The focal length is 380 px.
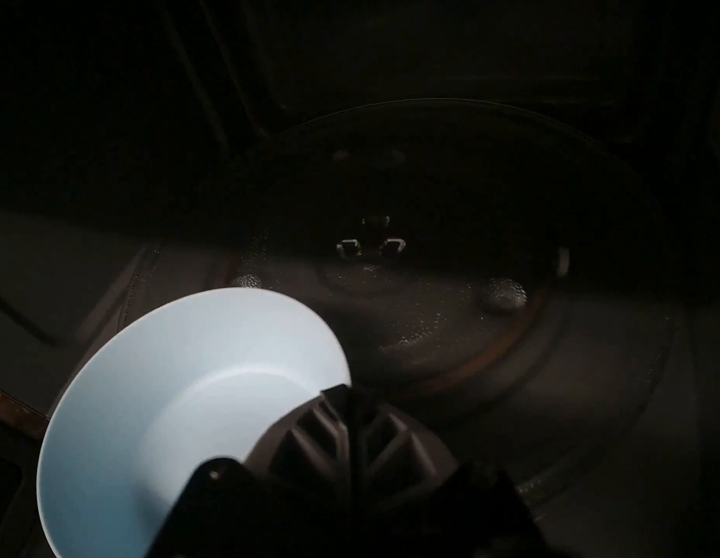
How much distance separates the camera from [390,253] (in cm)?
22.6

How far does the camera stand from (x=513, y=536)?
0.057m

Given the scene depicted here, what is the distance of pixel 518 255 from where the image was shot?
0.204 meters

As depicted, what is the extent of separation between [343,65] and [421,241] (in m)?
0.205

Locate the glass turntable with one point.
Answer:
(448,320)

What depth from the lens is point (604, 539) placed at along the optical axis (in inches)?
4.62

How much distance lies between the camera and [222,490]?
66 millimetres

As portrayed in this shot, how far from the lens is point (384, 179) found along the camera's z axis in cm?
27.3

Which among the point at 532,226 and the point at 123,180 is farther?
the point at 123,180

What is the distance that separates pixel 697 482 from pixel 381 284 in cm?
17.1

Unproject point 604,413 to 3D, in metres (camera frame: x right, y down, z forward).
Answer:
(0.099, 0.054, 0.141)

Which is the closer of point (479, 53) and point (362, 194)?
point (362, 194)

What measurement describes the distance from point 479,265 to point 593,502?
0.125m

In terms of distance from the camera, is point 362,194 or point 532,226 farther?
point 362,194

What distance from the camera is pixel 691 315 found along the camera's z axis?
156 millimetres

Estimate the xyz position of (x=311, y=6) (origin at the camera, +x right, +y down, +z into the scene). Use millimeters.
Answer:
(-40, -229, 296)

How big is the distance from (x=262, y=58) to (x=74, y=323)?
27.6 cm

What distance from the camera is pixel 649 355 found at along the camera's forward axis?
0.151 meters
